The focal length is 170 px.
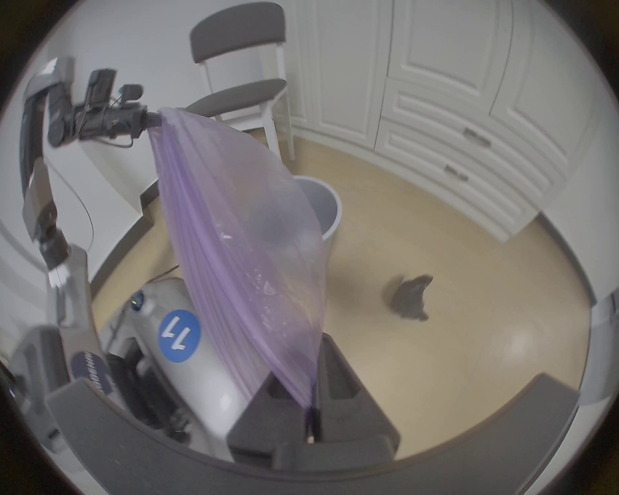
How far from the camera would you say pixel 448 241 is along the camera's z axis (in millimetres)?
552

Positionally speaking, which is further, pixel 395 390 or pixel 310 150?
pixel 310 150

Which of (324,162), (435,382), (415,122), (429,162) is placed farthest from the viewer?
(324,162)

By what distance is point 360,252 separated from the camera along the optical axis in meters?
0.56

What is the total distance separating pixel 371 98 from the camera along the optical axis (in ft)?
1.77

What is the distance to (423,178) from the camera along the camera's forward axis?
666 millimetres

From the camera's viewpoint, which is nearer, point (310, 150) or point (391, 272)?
point (391, 272)

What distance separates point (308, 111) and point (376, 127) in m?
0.42

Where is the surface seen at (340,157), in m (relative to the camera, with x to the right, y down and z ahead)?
(0.171, -0.506, 0.861)

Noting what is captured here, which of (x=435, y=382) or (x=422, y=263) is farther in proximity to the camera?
(x=422, y=263)

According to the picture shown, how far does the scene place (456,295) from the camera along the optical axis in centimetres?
44.8

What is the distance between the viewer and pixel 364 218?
2.077 ft

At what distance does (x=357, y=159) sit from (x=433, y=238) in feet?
1.88

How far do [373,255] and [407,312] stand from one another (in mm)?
240

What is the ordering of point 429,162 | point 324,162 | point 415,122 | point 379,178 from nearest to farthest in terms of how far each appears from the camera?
point 415,122, point 429,162, point 379,178, point 324,162

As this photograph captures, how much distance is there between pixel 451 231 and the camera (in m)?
0.57

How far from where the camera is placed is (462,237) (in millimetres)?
553

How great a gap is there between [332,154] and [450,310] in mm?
929

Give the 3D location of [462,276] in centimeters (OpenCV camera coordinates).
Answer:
(55.9, 10.3, 47.7)

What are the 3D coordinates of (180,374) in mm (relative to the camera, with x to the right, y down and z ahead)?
(-207, 204, 184)

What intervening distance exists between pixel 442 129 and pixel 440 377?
2.773 feet

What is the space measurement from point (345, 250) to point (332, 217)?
20.2 centimetres

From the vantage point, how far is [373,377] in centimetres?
37.0
